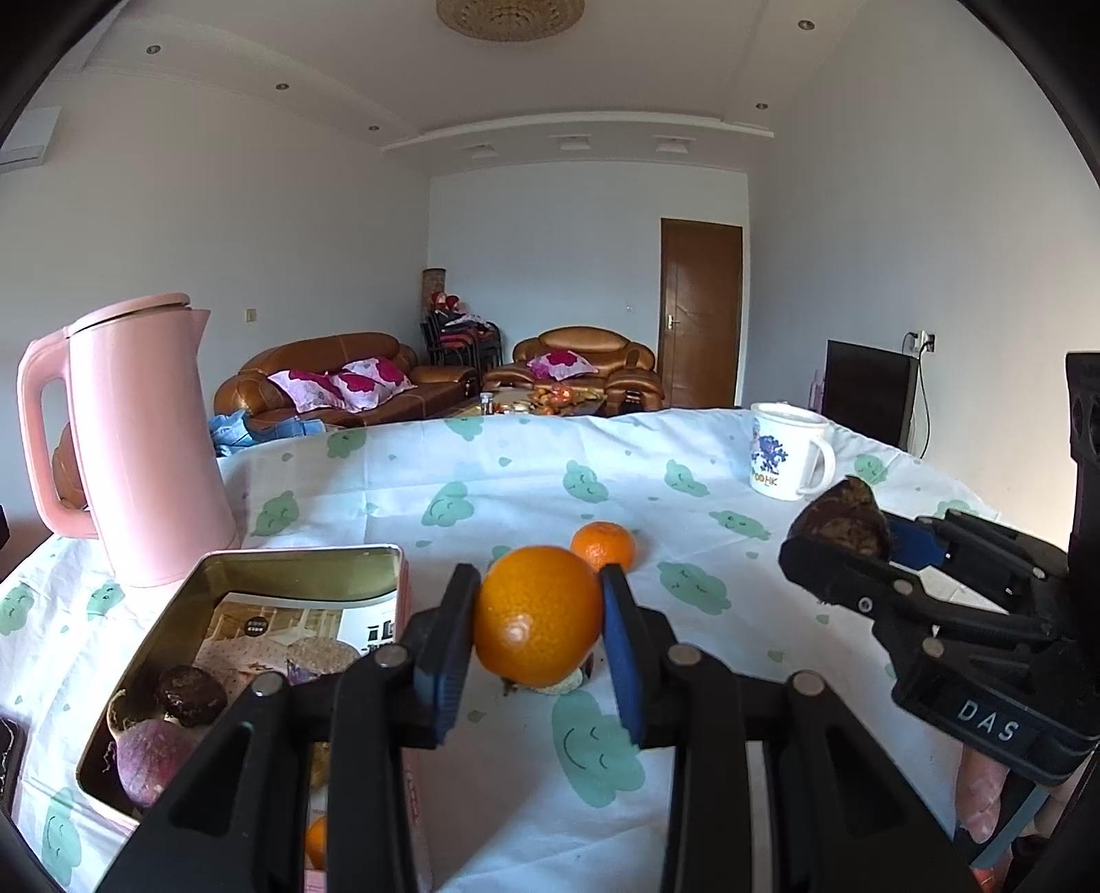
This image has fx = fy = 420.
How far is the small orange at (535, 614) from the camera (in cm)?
10.7
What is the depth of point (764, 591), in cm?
26.9
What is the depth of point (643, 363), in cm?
382.0
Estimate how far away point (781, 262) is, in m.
2.846
